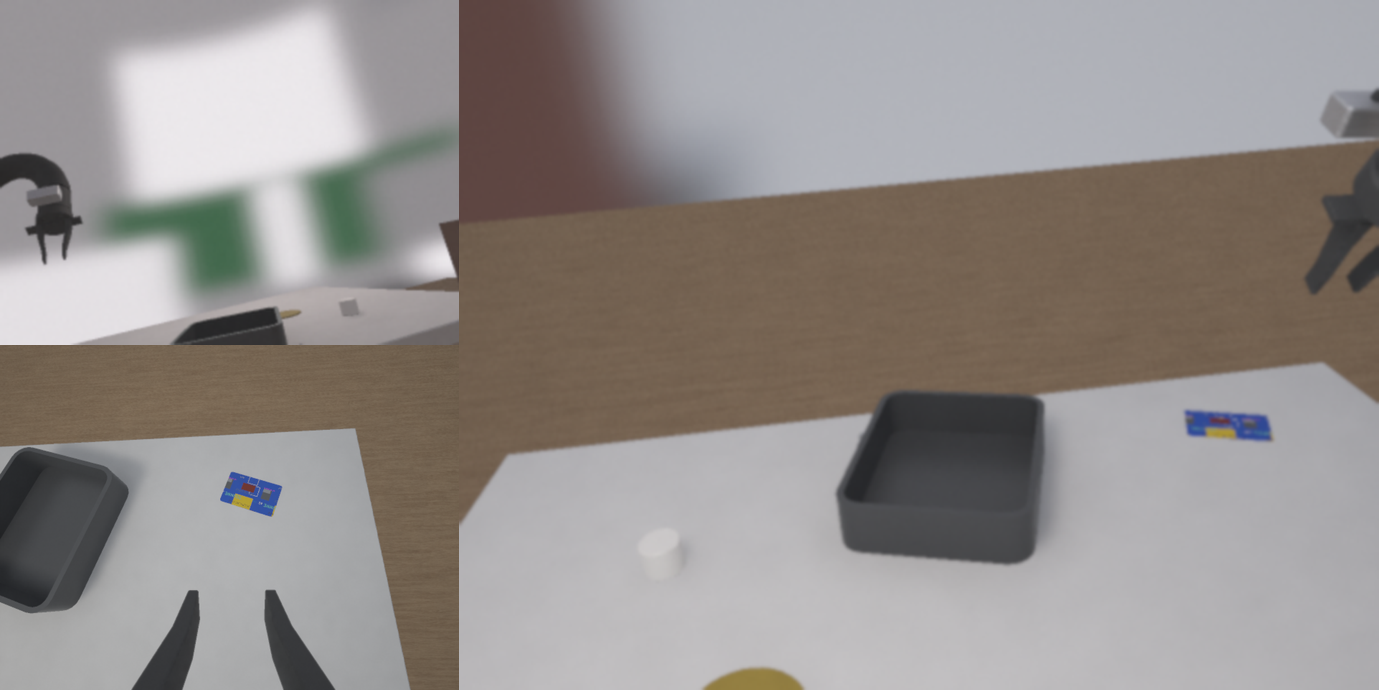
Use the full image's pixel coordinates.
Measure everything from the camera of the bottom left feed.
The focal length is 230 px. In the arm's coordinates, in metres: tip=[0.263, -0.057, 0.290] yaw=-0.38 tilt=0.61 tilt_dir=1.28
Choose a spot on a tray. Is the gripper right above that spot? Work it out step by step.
Tray: at (52, 526)
Going straight down, the gripper lands at: (242, 598)
Offset right in the picture ~ -0.298 m
Offset up in the picture ~ 0.112 m
Picture right, in the arm's axes = (cos(yaw), sin(yaw)) = (cos(-0.38), sin(-0.38)) = (0.929, -0.371)
Picture up, in the arm's axes = (-sin(yaw), cos(yaw)) = (0.371, 0.929)
Move = offset right * picture right + offset up * picture up = -0.298 * (0.929, -0.371) + 0.112 * (0.371, 0.929) = (-0.235, 0.215) m
Target = tip + move = (0.263, -0.057) + (-0.235, 0.215) = (0.028, 0.158) m
Distance to move = sqrt((-0.235)**2 + 0.215**2) = 0.319 m
Lined up (within 0.02 m)? 0.319 >= 0.02, so no
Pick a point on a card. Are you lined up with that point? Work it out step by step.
Card: at (251, 494)
Going straight down, the gripper lands at: (242, 598)
Offset right in the picture ~ 0.018 m
Offset up in the picture ~ 0.154 m
Picture right, in the arm's axes = (cos(yaw), sin(yaw)) = (cos(-0.38), sin(-0.38)) = (0.929, -0.371)
Picture up, in the arm's axes = (-sin(yaw), cos(yaw)) = (0.371, 0.929)
Move = offset right * picture right + offset up * picture up = 0.018 * (0.929, -0.371) + 0.154 * (0.371, 0.929) = (0.074, 0.136) m
Target = tip + move = (0.263, -0.057) + (0.074, 0.136) = (0.337, 0.079) m
Distance to move = sqrt(0.074**2 + 0.136**2) = 0.155 m
Lined up (within 0.02 m)? 0.155 >= 0.02, so no
